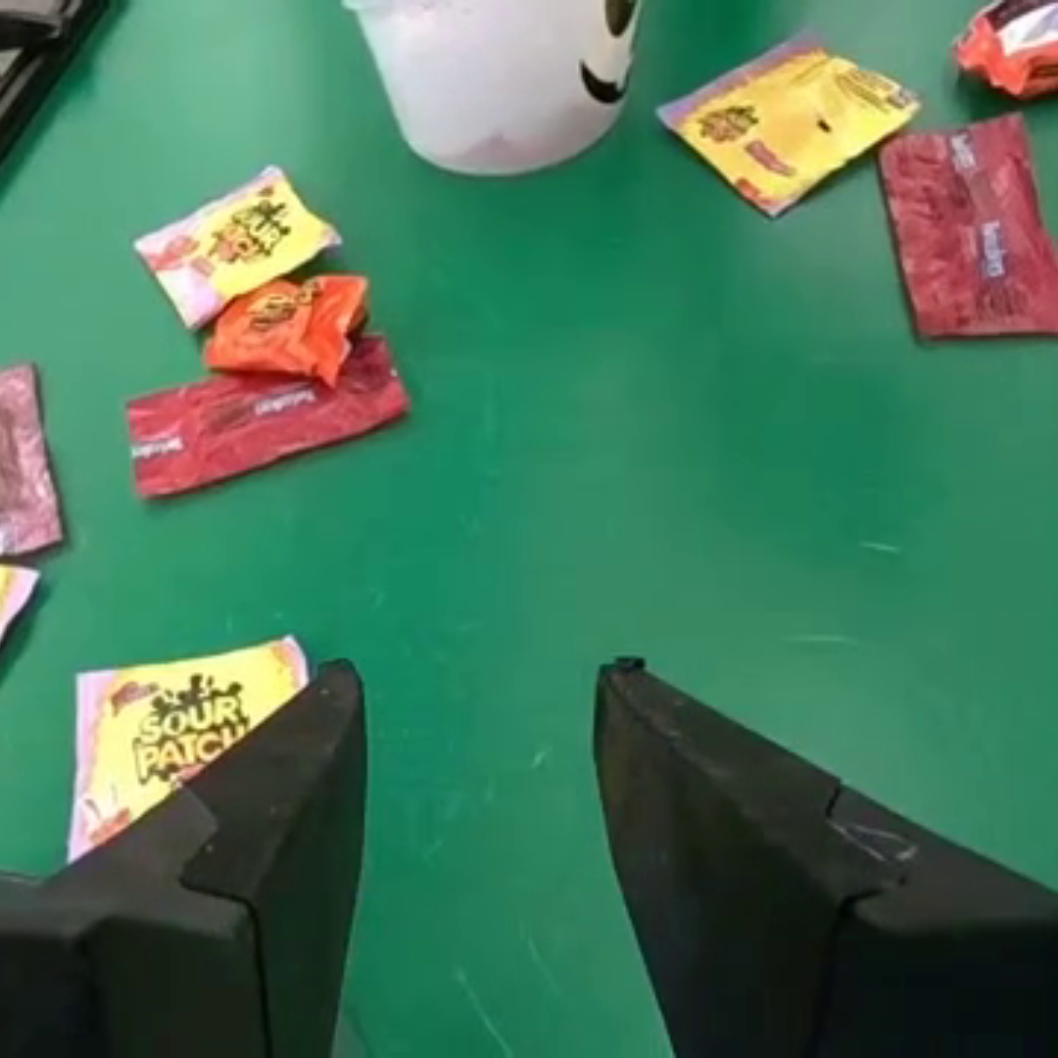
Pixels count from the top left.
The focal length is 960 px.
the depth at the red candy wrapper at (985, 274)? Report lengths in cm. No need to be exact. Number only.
35
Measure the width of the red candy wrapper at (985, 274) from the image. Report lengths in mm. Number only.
53
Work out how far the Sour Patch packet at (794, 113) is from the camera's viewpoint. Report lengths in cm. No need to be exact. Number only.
41
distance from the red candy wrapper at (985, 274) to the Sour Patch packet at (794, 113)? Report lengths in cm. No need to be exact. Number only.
12
